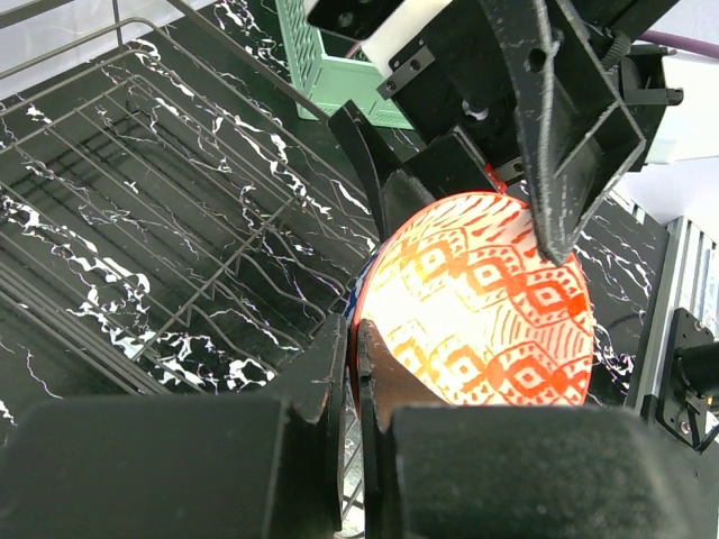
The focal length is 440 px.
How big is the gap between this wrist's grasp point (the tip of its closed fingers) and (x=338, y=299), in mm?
288

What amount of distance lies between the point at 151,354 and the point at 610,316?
55.6 centimetres

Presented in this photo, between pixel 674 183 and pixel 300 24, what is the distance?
659mm

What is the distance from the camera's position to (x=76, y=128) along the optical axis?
1.314ft

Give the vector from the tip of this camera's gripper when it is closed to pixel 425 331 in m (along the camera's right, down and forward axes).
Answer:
(0.027, 0.004, 0.024)

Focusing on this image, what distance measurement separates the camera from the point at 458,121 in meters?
0.25

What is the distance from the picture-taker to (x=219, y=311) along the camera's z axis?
1.267 feet

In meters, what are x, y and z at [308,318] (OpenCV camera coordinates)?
(-0.050, 0.042, 0.416)

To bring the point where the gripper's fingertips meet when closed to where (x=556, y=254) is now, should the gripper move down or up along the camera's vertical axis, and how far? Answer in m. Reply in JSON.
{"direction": "up", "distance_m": 0.027}

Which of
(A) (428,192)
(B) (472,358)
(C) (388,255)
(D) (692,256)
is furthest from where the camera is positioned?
(D) (692,256)

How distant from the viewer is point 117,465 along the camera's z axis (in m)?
0.03

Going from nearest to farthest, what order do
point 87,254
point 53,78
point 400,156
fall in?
point 87,254
point 53,78
point 400,156

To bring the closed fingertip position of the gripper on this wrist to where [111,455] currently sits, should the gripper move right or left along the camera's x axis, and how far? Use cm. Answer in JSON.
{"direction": "left", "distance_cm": 1.6}

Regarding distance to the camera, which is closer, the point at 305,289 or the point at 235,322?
the point at 235,322

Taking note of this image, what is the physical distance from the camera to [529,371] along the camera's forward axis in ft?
0.60

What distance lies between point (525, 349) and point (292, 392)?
0.431 ft

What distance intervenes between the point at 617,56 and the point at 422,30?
11.7cm

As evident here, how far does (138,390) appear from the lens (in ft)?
1.11

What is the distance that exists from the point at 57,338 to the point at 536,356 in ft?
1.11

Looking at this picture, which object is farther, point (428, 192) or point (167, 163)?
point (167, 163)

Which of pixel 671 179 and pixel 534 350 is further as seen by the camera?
pixel 671 179

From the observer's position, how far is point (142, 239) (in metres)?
0.38

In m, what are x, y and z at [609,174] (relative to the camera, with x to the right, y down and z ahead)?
(0.108, -0.043, 0.189)

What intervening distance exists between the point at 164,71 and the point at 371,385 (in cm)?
48.9

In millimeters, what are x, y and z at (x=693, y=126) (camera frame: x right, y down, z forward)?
(209, -93, 272)

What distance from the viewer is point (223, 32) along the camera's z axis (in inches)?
19.83

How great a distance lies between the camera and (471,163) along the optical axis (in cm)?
24.7
